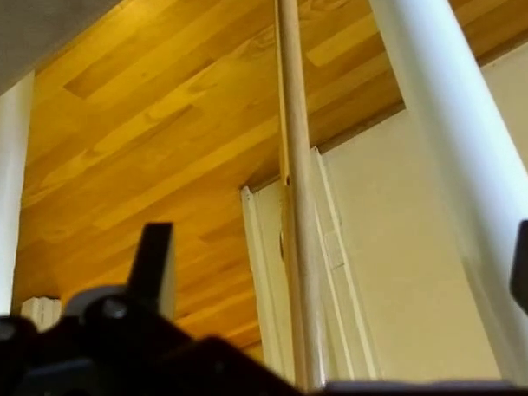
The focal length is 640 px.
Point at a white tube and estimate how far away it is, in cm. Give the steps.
Position in the image: (492, 201)
Endpoints: (423, 132), (495, 106)
Span in pixels = sqrt((495 - 423)^2 + (132 - 106)^2) = 77 px
True span ≈ 3.3 cm
Depth = focal length * true span / span in pixels = 640 * 3.3 / 77 = 27.4 cm
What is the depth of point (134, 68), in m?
1.27
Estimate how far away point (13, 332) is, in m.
0.10
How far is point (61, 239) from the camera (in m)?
1.75
